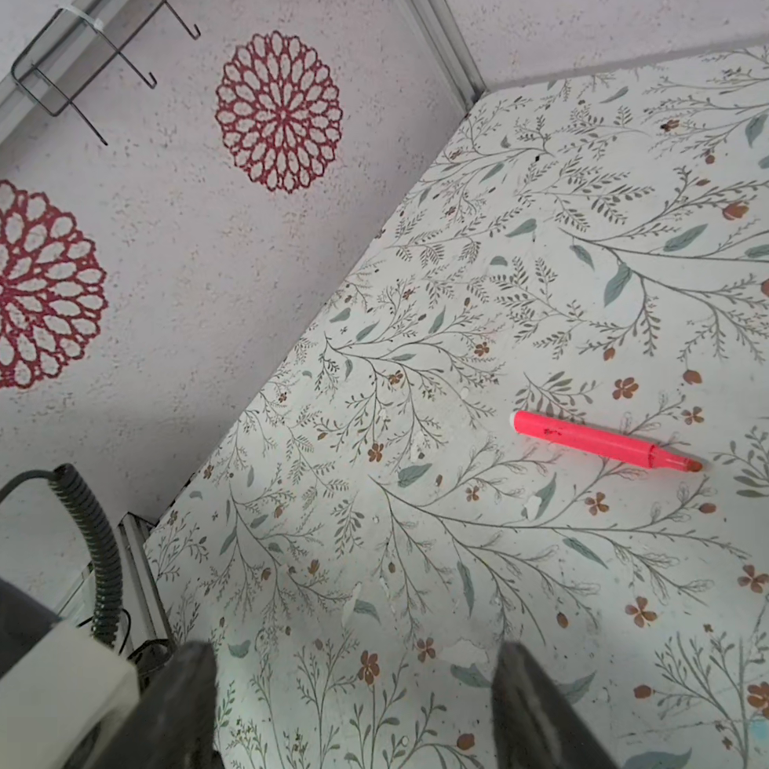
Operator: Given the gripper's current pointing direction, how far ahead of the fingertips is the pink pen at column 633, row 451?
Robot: Around 20.0 cm.
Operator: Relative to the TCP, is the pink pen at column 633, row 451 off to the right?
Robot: Yep.
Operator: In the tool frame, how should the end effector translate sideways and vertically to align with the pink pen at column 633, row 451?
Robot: 17.2 cm to the right and 9.6 cm down.
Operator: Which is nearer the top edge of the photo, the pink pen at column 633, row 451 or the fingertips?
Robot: The pink pen at column 633, row 451.
